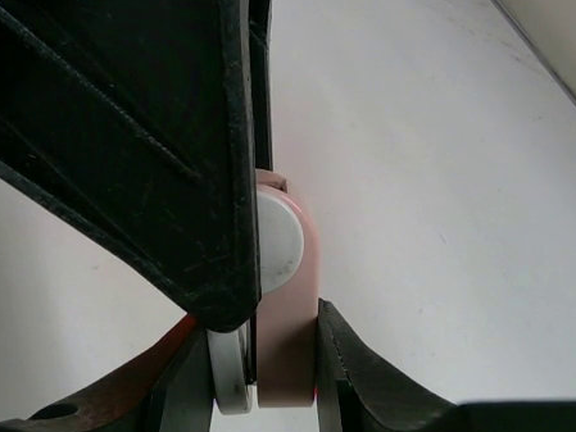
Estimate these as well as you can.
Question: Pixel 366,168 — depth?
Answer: 50.7 centimetres

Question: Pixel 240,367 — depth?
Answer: 12.6 centimetres

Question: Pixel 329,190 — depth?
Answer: 48.4 centimetres

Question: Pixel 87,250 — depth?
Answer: 40.7 centimetres

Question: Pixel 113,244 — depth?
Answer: 10.3 centimetres

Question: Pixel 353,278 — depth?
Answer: 44.0 centimetres

